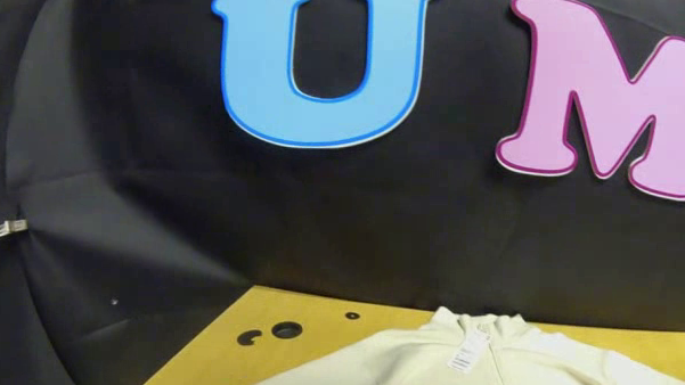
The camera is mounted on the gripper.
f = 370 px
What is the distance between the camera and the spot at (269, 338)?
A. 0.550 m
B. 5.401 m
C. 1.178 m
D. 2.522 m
A. 0.550 m
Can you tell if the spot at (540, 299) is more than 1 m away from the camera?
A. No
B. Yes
A. No
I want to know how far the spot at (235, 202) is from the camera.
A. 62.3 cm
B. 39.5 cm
A. 62.3 cm
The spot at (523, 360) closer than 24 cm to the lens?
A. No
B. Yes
A. No
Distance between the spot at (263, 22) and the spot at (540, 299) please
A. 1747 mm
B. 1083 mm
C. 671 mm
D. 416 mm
C. 671 mm
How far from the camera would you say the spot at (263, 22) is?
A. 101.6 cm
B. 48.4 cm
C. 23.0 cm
B. 48.4 cm
